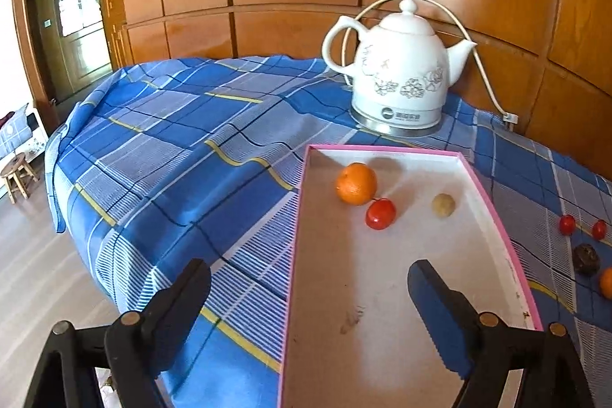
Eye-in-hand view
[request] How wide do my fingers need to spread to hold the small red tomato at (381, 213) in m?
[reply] I'd say 0.031 m.
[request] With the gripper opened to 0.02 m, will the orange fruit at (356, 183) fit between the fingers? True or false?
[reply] False.
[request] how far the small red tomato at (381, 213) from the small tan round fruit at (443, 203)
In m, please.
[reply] Estimated: 0.072 m.
